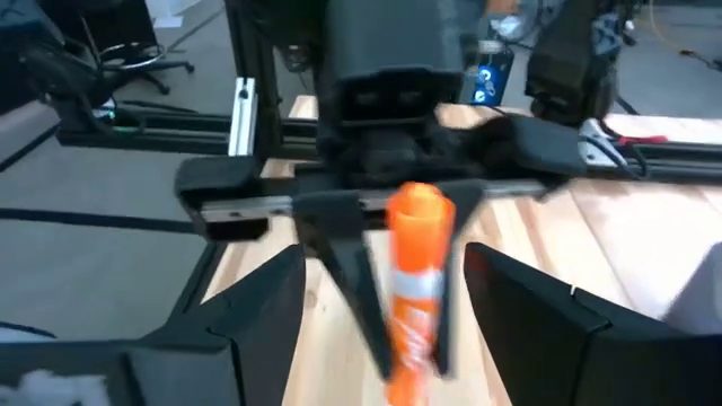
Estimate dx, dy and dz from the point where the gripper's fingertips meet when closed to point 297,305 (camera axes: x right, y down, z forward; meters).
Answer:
(-0.027, 0.009, -0.012)

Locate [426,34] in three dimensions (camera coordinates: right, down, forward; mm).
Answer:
(24, -59, 129)

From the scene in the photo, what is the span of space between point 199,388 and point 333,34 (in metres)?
0.121

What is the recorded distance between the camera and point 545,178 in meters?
0.182

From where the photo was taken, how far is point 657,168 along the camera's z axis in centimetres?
45.0

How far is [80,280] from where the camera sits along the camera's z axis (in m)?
1.269

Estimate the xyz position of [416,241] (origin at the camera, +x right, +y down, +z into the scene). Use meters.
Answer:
(0.017, 0.012, 0.107)

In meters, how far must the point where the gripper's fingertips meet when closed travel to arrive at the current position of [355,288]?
0.041

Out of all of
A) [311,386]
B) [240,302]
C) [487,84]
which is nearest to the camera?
[240,302]

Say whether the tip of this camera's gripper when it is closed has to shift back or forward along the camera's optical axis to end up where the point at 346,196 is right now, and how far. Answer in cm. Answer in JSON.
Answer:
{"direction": "forward", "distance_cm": 4.0}

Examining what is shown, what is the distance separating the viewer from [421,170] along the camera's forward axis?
16.8cm

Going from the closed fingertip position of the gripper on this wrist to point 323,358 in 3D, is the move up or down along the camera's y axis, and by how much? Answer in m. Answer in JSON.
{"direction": "down", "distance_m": 0.098}

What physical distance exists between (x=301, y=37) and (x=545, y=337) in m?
0.167

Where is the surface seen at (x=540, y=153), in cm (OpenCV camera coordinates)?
(8.0, -2.1, 16.0)

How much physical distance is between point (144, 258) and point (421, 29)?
1488 millimetres

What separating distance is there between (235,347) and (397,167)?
11.4 cm

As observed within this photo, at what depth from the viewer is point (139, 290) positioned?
4.064ft

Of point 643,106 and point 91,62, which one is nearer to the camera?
point 91,62

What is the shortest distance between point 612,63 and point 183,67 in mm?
3084

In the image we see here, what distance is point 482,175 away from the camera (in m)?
0.181

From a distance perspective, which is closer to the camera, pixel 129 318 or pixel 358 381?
pixel 358 381

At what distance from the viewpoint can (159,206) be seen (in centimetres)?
156.8

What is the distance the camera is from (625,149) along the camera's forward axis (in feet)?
1.462

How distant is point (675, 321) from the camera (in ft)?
0.931

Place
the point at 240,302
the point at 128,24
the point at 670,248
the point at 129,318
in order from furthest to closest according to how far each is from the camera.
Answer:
the point at 128,24 > the point at 129,318 > the point at 670,248 > the point at 240,302

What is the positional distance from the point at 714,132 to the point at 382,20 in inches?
26.92

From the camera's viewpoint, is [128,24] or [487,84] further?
[128,24]
